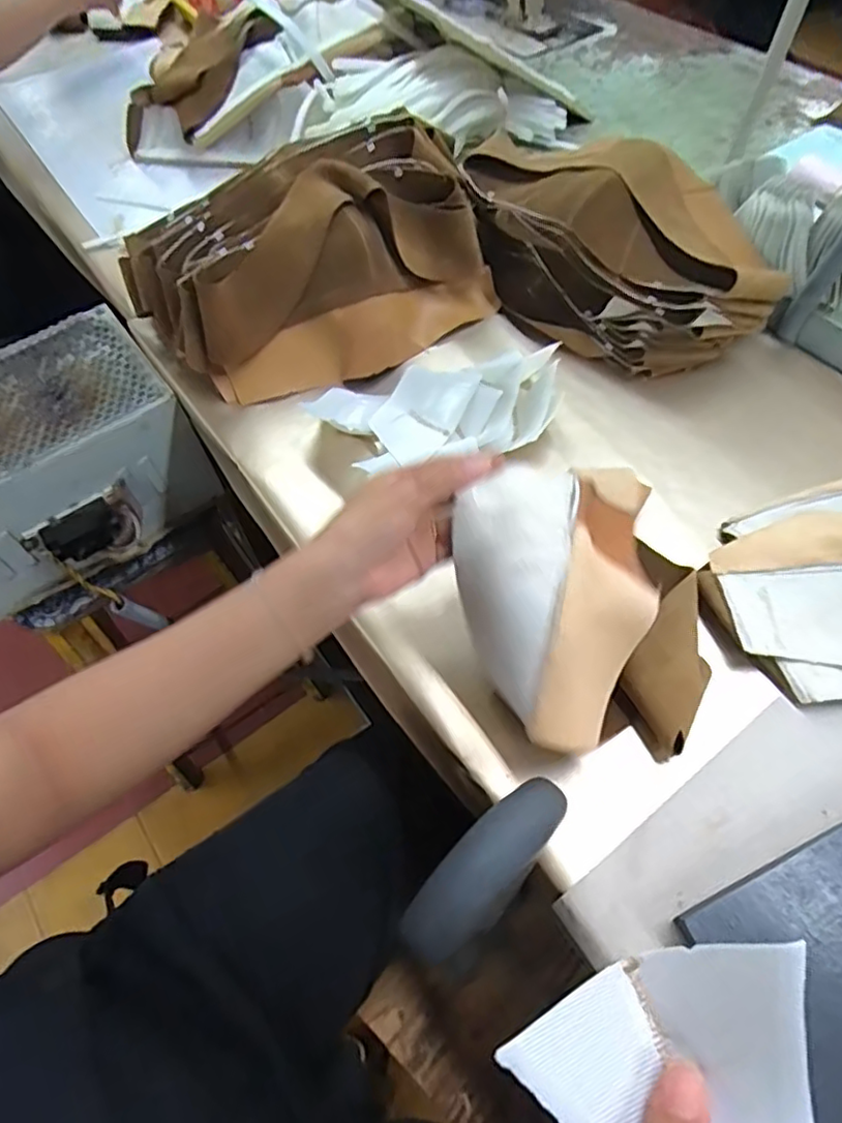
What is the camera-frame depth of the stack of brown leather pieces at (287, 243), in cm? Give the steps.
Edges: (135, 313), (466, 192)
Actual span parallel to the image plane ≈ 35.2 cm
Span in the image = √((466 − 135)² + (313 − 192)²) = 352 px
Focal length ≈ 640 px
Depth = focal length × actual span / span in the image = 640 × 35.2 / 352 = 64.0 cm
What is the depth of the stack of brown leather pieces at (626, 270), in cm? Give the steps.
Edges: (491, 278), (787, 278)
Actual span parallel to the image plane ≈ 29.2 cm
Span in the image = 787 − 491 = 296 px
Depth = focal length × actual span / span in the image = 640 × 29.2 / 296 = 63.1 cm
